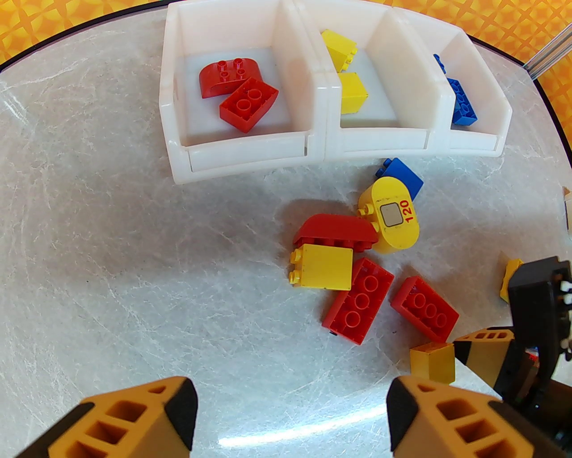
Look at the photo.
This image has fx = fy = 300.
Does the yellow lego at (320, 266) need to move down or up in the image so that it reaches the yellow brick at (431, 360)? down
Without touching the camera, which way should the yellow brick at (431, 360) be moved sideways so that it's centred horizontally in the frame? left
The yellow brick at (431, 360) stays put; if you carried the yellow lego at (320, 266) there, would you move it right or left across the image? right
Which lateral side of the fingertips, as seen in the photo, is the red lego at (354, 309) on? right
